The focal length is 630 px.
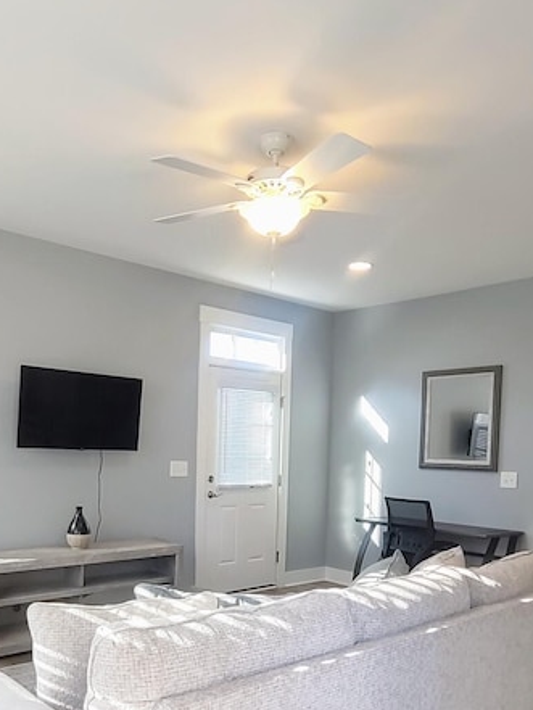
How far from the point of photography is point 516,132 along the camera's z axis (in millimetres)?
2852

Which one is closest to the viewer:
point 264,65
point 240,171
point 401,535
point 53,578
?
point 264,65

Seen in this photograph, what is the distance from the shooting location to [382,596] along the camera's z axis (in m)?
1.74

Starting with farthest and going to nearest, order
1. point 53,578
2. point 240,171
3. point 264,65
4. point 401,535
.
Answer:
point 401,535 → point 53,578 → point 240,171 → point 264,65

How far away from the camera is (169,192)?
3413 millimetres

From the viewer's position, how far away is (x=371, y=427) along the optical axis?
5789 millimetres

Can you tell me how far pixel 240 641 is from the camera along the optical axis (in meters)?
1.29

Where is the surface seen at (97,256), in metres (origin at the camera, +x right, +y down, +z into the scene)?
(-1.17, -0.63, 4.48)

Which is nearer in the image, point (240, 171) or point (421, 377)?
point (240, 171)

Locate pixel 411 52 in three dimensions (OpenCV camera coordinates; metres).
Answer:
(0.45, -0.93, 2.32)

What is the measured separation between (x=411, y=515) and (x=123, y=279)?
2.73 m

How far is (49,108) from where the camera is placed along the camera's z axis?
103 inches

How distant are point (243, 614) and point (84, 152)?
7.51 feet

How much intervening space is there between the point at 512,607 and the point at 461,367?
3335mm

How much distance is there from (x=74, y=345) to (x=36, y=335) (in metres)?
0.28

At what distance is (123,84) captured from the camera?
2.47 meters

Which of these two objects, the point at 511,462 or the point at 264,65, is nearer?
the point at 264,65

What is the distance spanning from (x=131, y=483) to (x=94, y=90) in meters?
2.74

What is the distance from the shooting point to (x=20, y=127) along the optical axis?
2.76 metres

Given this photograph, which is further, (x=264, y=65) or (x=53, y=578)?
(x=53, y=578)

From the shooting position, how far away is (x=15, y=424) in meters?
3.91

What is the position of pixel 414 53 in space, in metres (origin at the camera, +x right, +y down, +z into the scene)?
(0.46, -0.92, 2.33)

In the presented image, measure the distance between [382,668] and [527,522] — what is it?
3.61m
